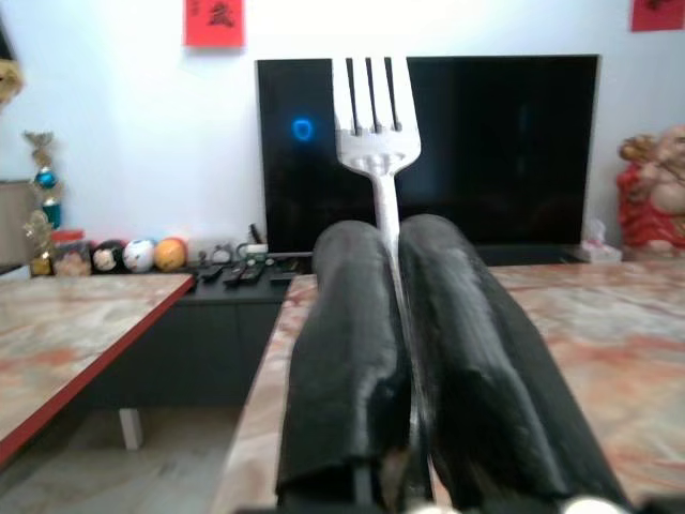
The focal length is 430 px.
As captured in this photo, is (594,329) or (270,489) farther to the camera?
(594,329)

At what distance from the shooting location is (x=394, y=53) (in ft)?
0.445

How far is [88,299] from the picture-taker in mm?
805

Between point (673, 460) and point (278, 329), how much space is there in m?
0.477

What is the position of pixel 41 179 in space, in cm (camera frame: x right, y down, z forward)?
(-100.7, -25.1, 145.0)

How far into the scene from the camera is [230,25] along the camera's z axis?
1352mm

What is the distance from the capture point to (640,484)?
0.335 meters

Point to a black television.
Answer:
[428,151]

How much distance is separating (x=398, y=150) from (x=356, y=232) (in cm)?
3.9

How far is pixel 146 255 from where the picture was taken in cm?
150.8

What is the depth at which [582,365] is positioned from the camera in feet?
1.714

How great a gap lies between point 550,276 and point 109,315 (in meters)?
0.868

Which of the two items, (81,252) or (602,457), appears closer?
(602,457)

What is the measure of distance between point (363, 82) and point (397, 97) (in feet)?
0.039

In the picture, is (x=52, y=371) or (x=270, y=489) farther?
(x=52, y=371)

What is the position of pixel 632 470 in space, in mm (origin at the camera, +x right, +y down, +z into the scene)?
(241, 178, 349)

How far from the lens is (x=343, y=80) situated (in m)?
0.130

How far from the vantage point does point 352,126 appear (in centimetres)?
12.5

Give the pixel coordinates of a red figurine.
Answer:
(654, 192)
